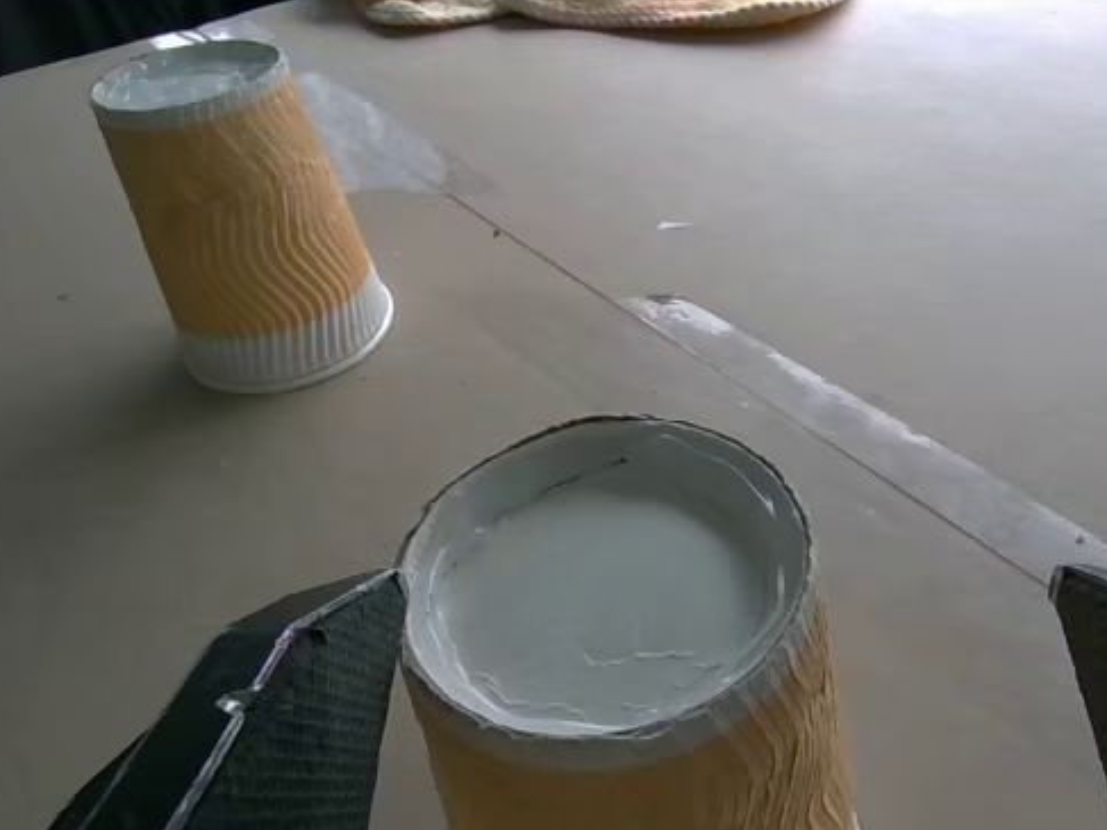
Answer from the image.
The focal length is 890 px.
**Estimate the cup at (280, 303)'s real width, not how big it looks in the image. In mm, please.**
57 millimetres

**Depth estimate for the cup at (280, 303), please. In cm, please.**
25.9 centimetres

